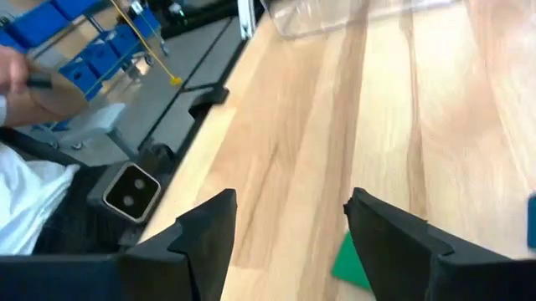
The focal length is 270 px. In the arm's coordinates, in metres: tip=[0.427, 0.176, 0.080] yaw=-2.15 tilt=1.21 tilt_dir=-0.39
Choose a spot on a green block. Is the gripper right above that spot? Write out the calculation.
Green block: pixel (348, 271)
Going straight down, the gripper lands at: (346, 269)
Offset right in the picture: about 0.001 m
Offset up in the picture: about -0.002 m
Picture right, in the arm's axes = (cos(yaw), sin(yaw)) = (cos(-2.15), sin(-2.15)) = (-0.547, -0.837)
Picture up, in the arm's axes = (-sin(yaw), cos(yaw)) = (0.837, -0.547)
Move = offset right * picture right + offset up * picture up = 0.001 * (-0.547, -0.837) + (-0.002) * (0.837, -0.547) = (-0.002, 0.000) m
New position = tip + move = (0.427, 0.176) + (-0.002, 0.000) = (0.425, 0.176) m
Distance to move = sqrt((-0.002)^2 + 0.000^2) = 0.002 m
Lined up (within 0.02 m)? 0.002 < 0.02, so yes
